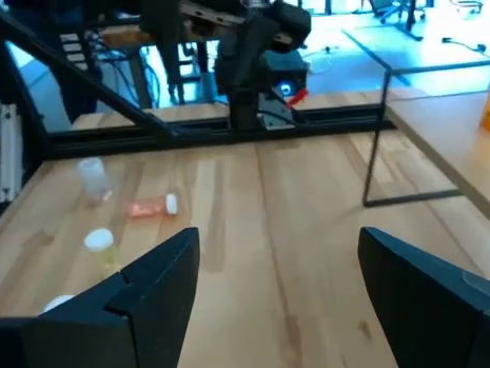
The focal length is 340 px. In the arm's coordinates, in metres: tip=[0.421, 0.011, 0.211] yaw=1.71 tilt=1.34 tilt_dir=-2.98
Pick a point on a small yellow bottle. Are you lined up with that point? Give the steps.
Small yellow bottle: pixel (99, 241)
Where the gripper would land, going straight down: below the picture
Gap right in the picture ≈ -0.176 m
Gap up in the picture ≈ 0.171 m
Picture right, in the arm's axes = (cos(yaw), sin(yaw)) = (cos(1.71), sin(1.71)) = (-0.139, 0.990)
Picture up, in the arm's axes = (-sin(yaw), cos(yaw)) = (-0.990, -0.139)
Move = gap right * picture right + gap up * picture up = -0.176 * (-0.139, 0.990) + 0.171 * (-0.990, -0.139) = (-0.145, -0.198) m
New position = tip + move = (0.421, 0.011) + (-0.145, -0.198) = (0.276, -0.187) m
Length of the move = sqrt((-0.145)^2 + (-0.198)^2) = 0.245 m
Lined up (within 0.02 m)? 0.245 >= 0.02, so no
